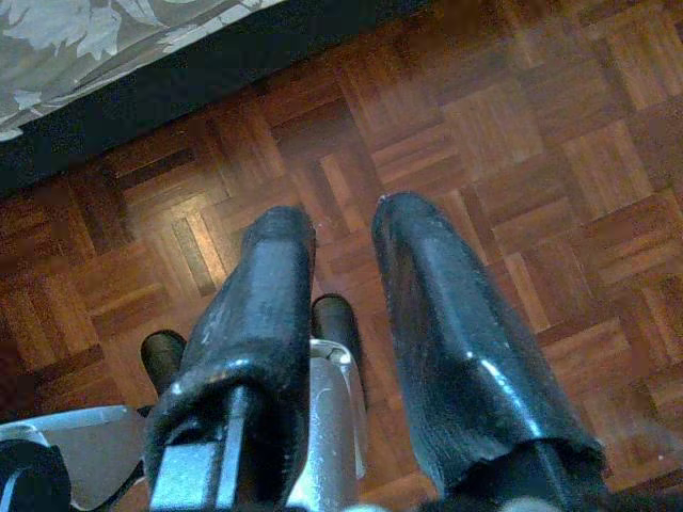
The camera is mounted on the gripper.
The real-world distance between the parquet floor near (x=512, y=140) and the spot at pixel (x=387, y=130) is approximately 20.6 cm.
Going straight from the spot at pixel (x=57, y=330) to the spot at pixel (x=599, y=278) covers 89.7 cm.
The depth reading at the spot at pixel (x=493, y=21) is 69.8 cm.
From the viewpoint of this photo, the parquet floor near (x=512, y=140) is 70.2 cm away.
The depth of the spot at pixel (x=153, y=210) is 69.9 cm.
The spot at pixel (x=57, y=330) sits 70.5 cm from the camera.
